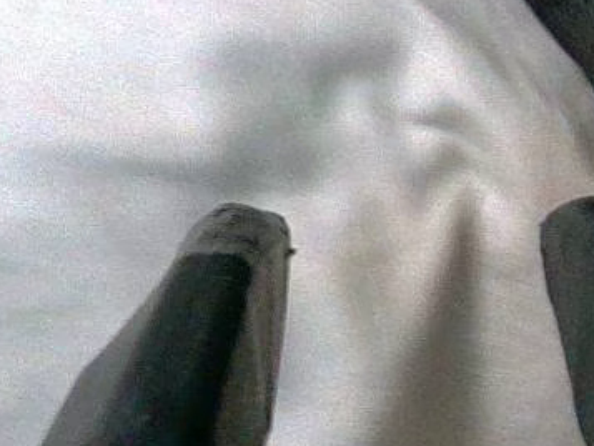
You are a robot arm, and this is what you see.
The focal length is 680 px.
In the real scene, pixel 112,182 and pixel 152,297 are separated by 6 cm, point to point.
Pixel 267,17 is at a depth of 14 cm.
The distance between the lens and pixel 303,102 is 14 cm.
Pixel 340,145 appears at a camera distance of 15 cm.
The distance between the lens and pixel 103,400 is 7 cm.
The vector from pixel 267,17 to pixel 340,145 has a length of 3 cm.
